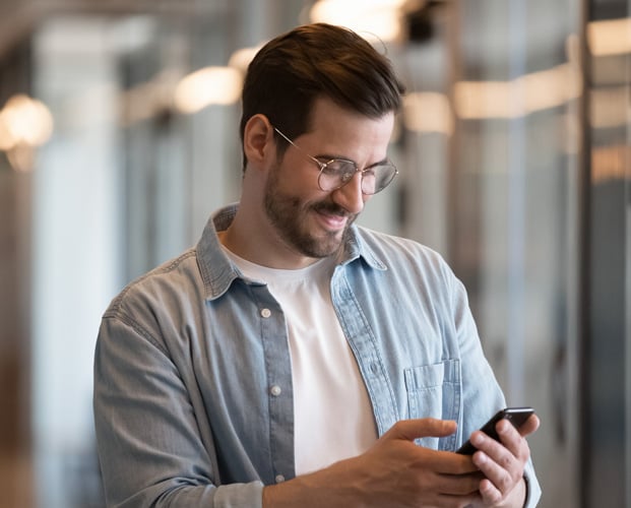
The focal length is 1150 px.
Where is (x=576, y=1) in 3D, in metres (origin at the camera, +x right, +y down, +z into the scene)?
(0.82, -0.80, 3.62)

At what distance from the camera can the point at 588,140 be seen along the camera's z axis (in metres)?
3.55

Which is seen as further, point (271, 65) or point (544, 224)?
point (544, 224)

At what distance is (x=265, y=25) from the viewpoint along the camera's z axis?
22.4 feet

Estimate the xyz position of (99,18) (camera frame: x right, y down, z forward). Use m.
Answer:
(-1.75, -1.90, 9.31)

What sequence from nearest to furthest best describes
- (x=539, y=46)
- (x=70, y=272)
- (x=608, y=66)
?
(x=608, y=66), (x=539, y=46), (x=70, y=272)

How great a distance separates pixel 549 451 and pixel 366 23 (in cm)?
206

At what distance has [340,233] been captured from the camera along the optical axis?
211 centimetres

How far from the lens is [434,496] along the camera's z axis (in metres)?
1.88

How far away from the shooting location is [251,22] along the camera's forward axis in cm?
722

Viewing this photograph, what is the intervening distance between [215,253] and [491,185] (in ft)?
8.15

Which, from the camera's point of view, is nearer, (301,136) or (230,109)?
(301,136)

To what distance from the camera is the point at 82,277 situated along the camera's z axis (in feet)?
33.0

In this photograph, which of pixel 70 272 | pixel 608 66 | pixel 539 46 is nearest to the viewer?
pixel 608 66

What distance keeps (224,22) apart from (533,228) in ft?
13.3

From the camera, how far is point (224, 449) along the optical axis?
2076 mm

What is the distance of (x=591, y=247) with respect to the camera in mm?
3562

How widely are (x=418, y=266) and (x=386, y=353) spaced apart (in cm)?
22

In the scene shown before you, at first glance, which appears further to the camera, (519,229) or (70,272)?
(70,272)

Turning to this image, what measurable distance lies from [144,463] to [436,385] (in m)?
0.56

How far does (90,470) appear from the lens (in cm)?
903

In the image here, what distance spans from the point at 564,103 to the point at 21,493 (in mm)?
5658

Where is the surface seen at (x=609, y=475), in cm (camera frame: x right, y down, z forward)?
(92, 69, 360)
